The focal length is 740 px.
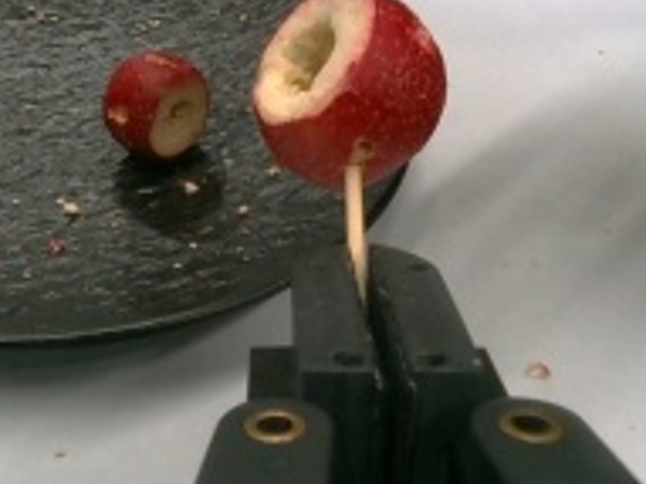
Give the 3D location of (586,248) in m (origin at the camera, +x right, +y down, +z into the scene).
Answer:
(0.080, 0.002, 0.229)

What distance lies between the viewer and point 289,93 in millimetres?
114

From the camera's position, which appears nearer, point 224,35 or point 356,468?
point 356,468

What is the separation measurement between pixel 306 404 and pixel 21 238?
0.139 metres

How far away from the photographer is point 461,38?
32.2 cm

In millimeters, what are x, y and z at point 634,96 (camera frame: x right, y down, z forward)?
(123, -57, 298)

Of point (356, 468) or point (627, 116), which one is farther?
point (627, 116)

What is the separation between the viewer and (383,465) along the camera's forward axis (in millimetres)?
82

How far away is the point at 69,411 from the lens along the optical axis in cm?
16.6

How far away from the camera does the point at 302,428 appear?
0.070m

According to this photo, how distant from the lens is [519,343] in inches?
7.78

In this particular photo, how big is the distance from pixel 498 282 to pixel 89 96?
0.473ft

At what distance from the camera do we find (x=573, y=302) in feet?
0.692

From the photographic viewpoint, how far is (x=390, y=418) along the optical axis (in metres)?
0.081

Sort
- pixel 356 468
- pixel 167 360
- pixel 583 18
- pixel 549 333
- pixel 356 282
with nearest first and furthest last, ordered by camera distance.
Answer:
1. pixel 356 468
2. pixel 356 282
3. pixel 167 360
4. pixel 549 333
5. pixel 583 18

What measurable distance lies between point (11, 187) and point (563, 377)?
159 millimetres

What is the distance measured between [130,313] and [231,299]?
2.3cm

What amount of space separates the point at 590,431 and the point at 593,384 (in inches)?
5.09

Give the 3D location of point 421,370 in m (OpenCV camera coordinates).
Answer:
(0.010, 0.013, 0.076)

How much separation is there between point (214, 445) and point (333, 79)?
58mm

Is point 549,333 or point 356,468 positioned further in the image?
point 549,333

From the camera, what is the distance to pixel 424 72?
0.342 ft

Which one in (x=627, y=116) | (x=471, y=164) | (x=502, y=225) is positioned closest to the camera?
(x=502, y=225)
